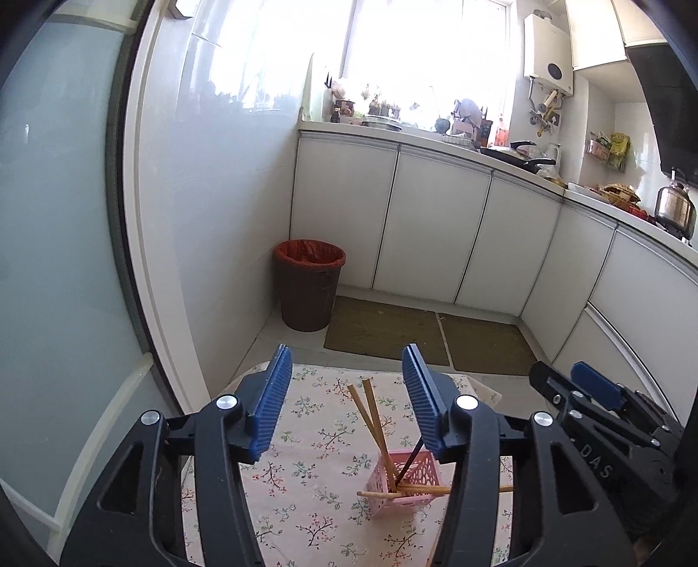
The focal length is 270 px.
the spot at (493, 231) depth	40.3 inches
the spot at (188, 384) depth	12.9 inches
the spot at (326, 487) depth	12.3 inches
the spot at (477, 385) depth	22.3 inches
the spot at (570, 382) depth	4.4 inches
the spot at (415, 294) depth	47.8 inches
